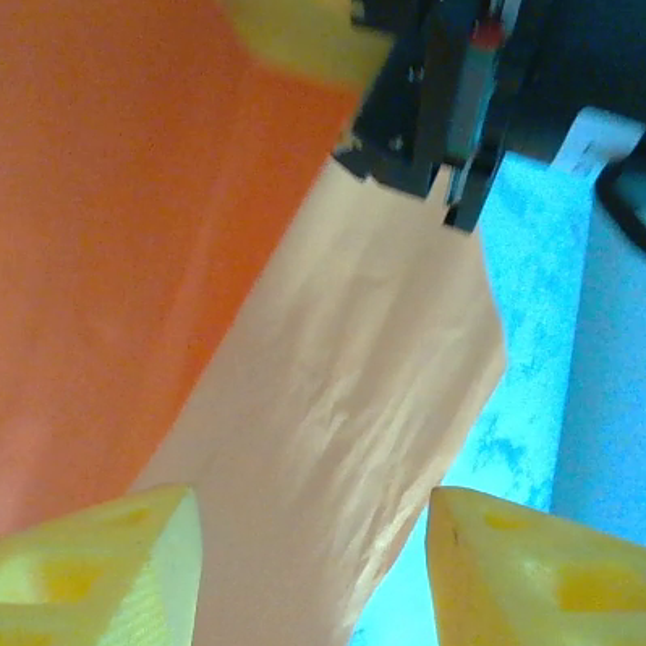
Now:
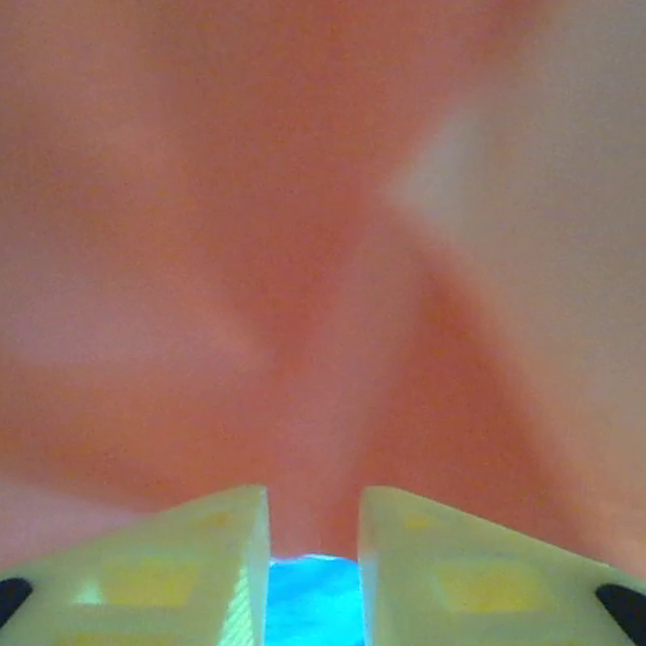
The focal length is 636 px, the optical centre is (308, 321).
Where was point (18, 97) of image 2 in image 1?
out of view
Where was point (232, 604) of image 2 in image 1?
on the gripper
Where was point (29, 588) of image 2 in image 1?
on the gripper
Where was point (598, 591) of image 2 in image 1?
on the gripper
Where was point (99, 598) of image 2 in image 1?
on the gripper
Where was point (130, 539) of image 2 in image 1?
on the gripper
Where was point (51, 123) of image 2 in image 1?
out of view
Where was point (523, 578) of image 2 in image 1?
on the gripper
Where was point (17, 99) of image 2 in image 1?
out of view
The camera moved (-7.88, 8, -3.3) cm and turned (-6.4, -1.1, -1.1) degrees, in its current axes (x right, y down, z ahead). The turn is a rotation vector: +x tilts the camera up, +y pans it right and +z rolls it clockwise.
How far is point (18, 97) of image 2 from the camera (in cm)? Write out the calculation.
Same point in image 1: out of view, so can't triangulate
Depth by eye ≈ 13.9 cm
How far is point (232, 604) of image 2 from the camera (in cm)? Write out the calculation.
Same point in image 1: it moves with the camera, so can't triangulate
Depth by eye ≈ 6.2 cm
